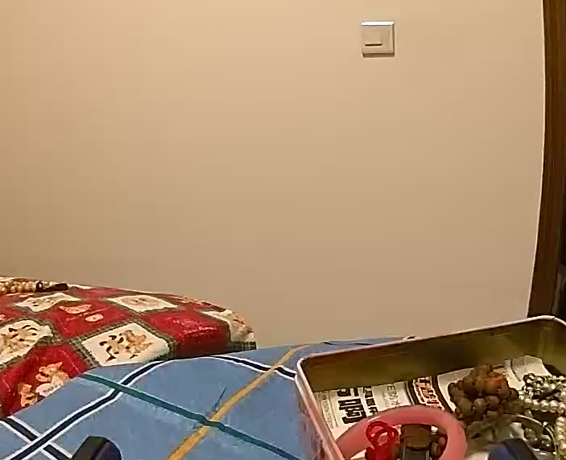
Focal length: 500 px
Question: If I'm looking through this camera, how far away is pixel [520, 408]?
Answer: 25cm

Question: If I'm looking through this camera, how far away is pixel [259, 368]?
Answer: 36cm

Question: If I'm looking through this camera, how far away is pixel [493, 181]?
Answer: 121cm

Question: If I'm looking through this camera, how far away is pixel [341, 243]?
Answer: 139cm

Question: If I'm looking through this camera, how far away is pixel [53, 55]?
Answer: 162cm

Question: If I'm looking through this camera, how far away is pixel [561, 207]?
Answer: 116cm

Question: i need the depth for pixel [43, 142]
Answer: 170cm

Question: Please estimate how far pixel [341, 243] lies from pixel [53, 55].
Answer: 125cm

